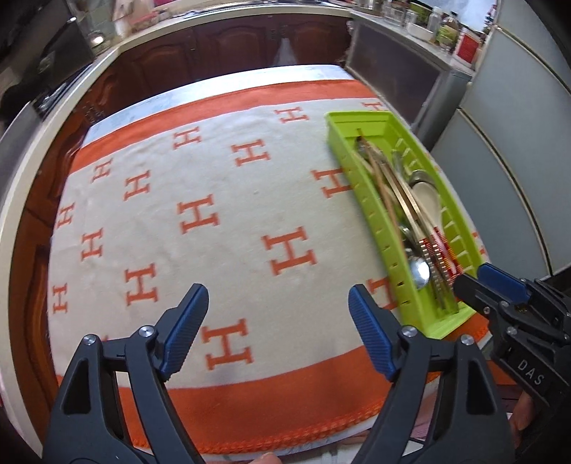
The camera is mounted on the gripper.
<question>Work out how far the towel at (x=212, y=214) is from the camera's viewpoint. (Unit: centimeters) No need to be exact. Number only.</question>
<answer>25</answer>
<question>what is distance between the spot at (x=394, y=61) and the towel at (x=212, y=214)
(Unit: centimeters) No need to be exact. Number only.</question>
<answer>88</answer>
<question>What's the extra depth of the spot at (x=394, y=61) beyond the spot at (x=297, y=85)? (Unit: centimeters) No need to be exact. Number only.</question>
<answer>21</answer>
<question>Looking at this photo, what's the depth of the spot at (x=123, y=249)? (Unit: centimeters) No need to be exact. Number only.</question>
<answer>22</answer>
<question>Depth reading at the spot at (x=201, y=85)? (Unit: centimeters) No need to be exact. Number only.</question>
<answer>39</answer>
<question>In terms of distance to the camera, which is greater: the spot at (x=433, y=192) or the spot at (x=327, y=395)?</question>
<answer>spot at (x=433, y=192)</answer>
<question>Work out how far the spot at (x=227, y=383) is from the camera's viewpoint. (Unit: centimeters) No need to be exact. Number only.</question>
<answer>17</answer>
